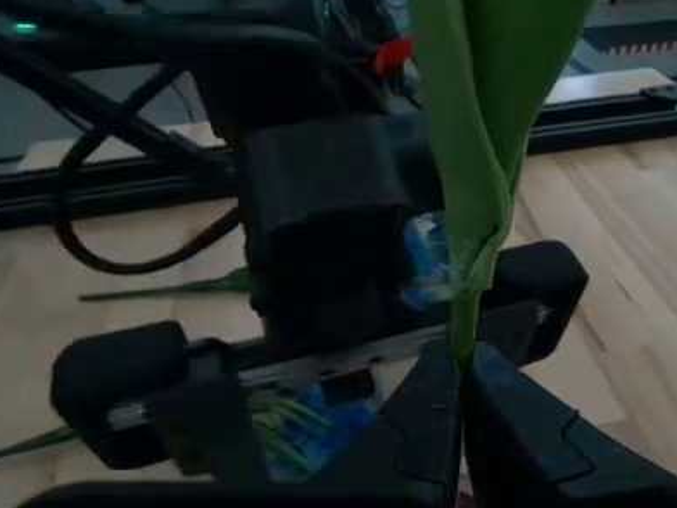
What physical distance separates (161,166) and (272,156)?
1.359 ft

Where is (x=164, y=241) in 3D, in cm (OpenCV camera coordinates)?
(-14.3, -1.0, 49.0)

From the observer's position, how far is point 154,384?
174 mm

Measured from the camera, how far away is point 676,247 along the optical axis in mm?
398

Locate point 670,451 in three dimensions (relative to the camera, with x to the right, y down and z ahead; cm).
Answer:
(17.5, 10.5, 27.2)

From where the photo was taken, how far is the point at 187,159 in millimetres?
507

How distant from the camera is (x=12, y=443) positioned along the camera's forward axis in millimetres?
343

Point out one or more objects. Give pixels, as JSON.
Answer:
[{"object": "folded leaf", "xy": [460, 306]}]

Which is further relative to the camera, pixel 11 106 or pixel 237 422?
pixel 11 106

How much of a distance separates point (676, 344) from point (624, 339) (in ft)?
0.103

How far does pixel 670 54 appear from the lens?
9.120 feet

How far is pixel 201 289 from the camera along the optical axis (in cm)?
43.2

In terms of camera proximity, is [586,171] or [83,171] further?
[83,171]

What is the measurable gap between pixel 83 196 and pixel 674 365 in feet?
1.636

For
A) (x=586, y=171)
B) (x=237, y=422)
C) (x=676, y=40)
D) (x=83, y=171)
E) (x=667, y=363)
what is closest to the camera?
(x=237, y=422)

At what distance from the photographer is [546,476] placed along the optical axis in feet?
0.188

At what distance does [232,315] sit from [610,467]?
363 millimetres

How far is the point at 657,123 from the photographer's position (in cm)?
52.6
